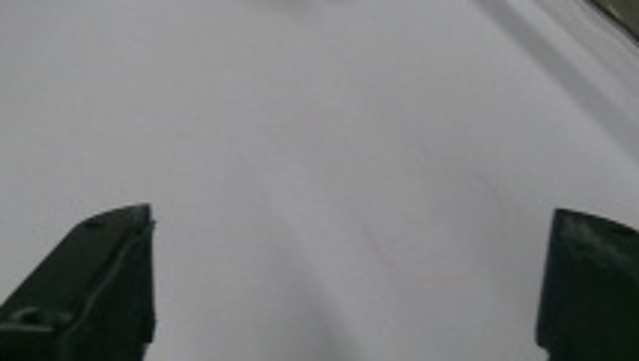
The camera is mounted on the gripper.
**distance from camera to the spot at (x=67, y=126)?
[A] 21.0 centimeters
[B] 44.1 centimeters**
[A]

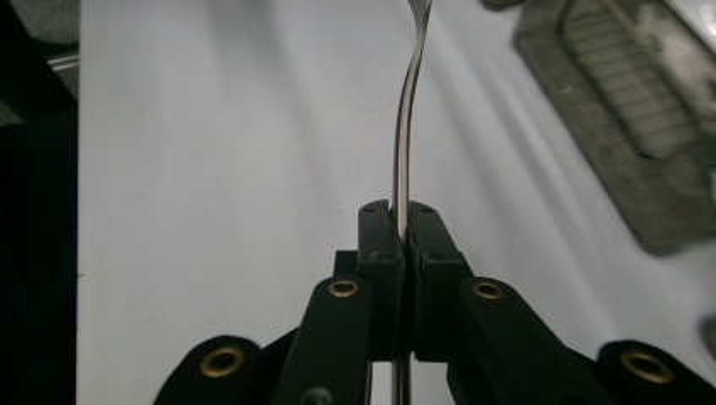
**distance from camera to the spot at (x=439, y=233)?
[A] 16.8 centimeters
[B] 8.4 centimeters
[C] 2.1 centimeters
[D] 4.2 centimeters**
[B]

